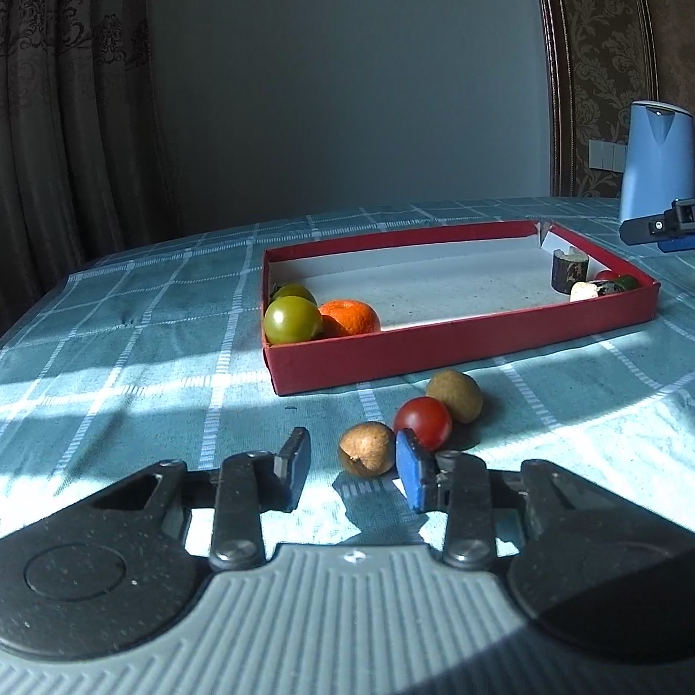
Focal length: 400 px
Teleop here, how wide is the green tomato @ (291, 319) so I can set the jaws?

33 millimeters

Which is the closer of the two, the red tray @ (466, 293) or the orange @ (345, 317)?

The orange

